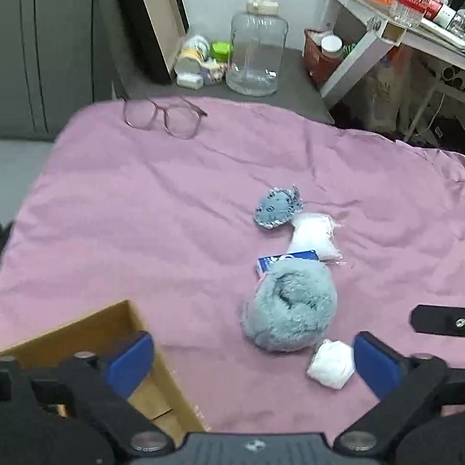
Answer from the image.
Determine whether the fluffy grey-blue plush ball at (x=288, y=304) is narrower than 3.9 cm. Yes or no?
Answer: No
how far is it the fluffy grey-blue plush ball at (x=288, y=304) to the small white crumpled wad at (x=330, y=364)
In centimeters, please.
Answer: 7.3 cm
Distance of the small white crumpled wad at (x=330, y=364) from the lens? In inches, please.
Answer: 12.9 in
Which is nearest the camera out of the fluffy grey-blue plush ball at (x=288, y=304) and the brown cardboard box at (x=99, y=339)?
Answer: The brown cardboard box
